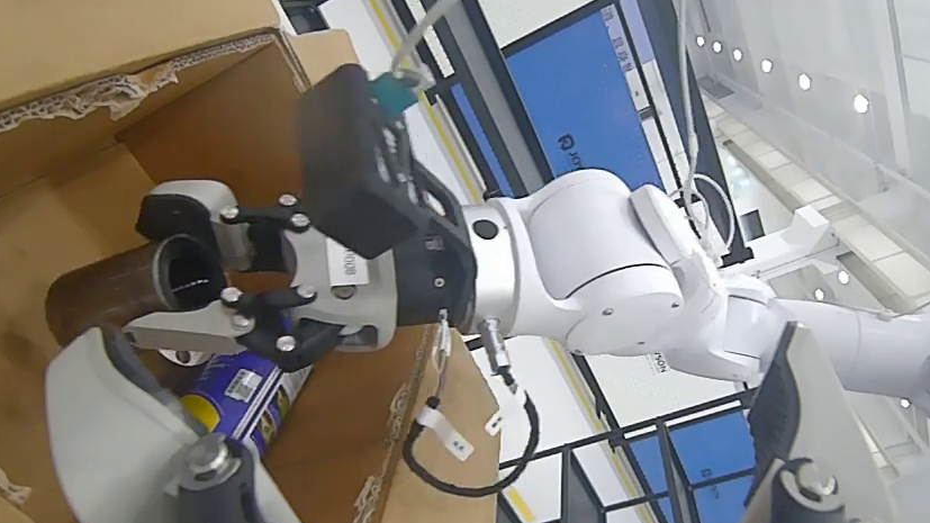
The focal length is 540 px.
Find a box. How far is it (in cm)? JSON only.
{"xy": [55, 10], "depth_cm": 17.7}
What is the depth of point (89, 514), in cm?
7.9
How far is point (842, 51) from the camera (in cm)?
496.0
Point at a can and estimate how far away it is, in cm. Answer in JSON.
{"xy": [241, 397], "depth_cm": 33.4}
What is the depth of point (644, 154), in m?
3.075
